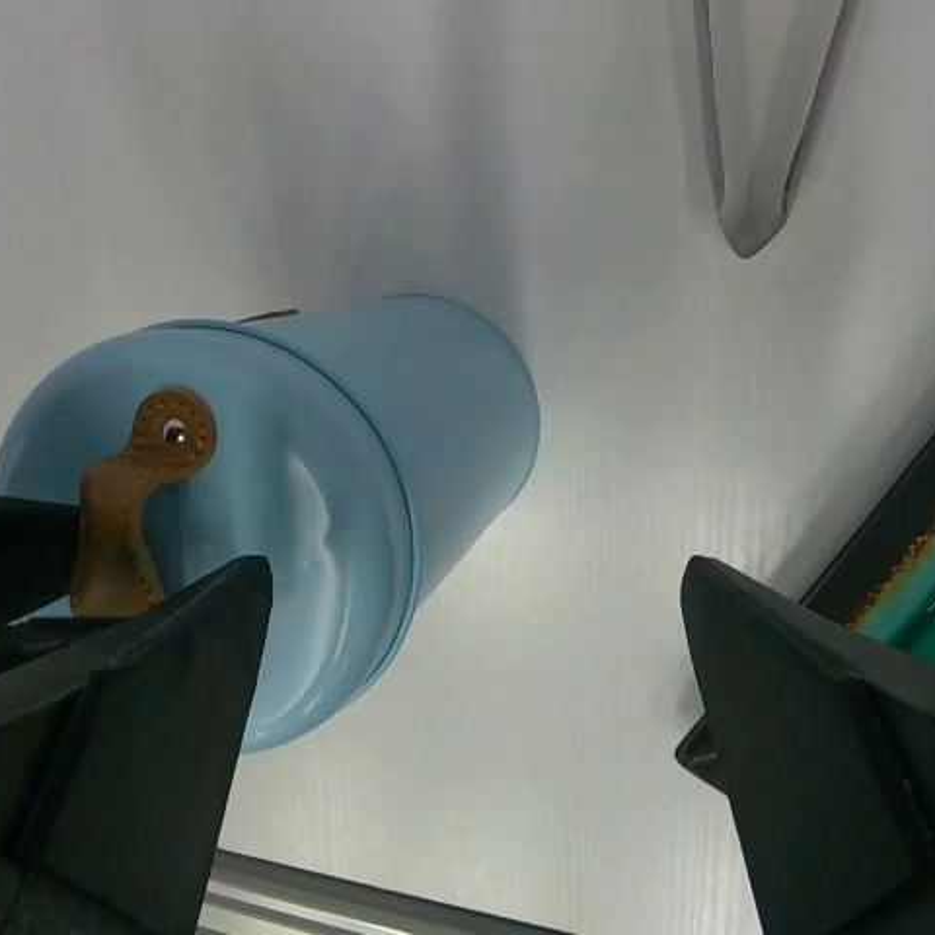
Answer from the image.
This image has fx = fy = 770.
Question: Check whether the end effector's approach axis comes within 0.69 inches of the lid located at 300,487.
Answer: no

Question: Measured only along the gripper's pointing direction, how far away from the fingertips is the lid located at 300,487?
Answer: 24 millimetres along the approach axis.

